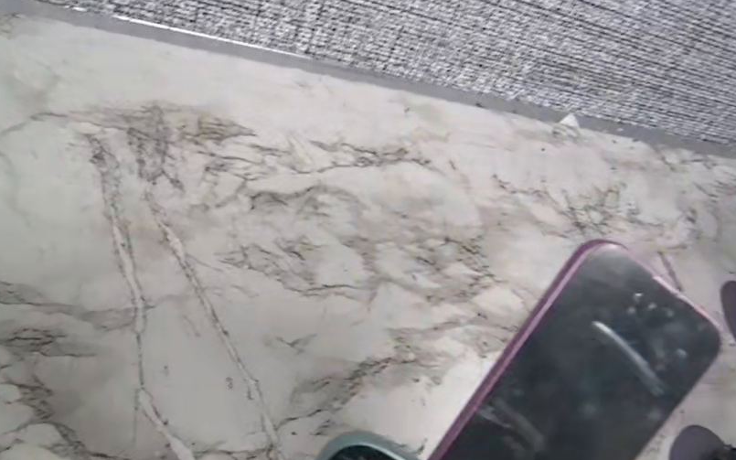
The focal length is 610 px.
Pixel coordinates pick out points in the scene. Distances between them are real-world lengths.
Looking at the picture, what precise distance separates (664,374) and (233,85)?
318 millimetres

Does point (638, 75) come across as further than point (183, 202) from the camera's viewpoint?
Yes

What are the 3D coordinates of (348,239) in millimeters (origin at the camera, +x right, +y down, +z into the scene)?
(-13, 9, 411)

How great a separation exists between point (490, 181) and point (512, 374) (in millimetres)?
296

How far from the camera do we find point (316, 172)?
429 mm

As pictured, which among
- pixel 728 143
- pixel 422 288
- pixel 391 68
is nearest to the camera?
pixel 422 288

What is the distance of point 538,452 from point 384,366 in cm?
14.6

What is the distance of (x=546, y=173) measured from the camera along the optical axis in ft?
1.806

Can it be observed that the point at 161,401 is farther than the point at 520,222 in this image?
No

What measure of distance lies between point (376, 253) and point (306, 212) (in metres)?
0.052

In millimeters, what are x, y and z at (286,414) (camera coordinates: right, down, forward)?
(-44, 96, 322)

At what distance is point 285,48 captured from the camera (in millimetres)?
509

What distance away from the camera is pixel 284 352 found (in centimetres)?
34.2

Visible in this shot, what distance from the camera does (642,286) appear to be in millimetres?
232

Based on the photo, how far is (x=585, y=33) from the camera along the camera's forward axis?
59.1cm

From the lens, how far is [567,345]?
0.231 meters

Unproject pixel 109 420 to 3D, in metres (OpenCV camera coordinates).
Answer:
(-0.125, 0.086, 0.279)

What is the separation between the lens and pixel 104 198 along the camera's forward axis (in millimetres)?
345

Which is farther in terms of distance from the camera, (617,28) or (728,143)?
(728,143)

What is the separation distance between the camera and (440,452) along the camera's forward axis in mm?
230

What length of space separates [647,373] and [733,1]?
49.4 centimetres

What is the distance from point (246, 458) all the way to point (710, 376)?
40.2cm

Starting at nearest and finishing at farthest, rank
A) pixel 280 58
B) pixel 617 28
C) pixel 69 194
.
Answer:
1. pixel 69 194
2. pixel 280 58
3. pixel 617 28
